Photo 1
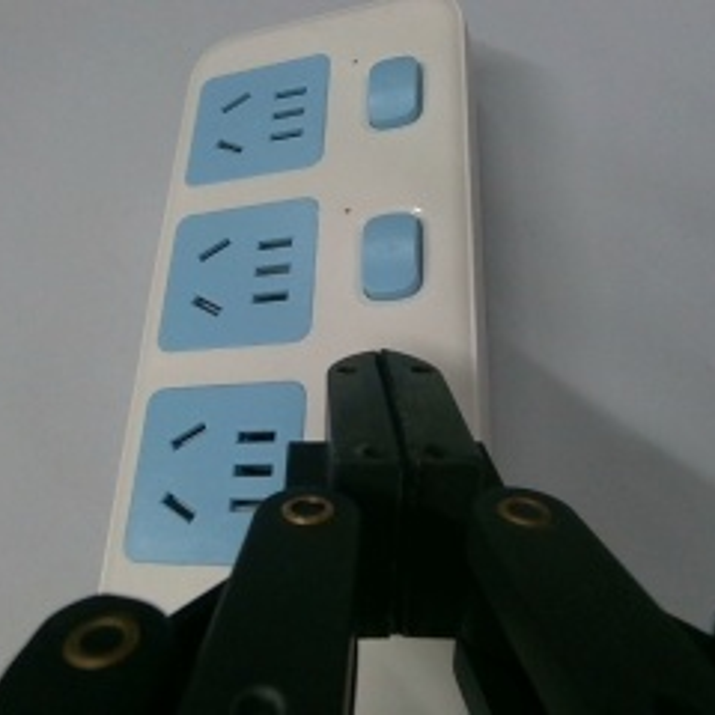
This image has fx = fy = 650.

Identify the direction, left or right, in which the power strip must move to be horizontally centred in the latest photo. right
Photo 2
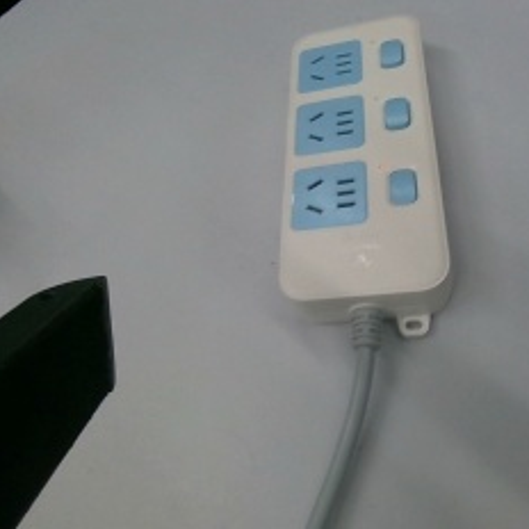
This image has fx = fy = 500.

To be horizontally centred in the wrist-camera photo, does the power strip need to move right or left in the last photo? left
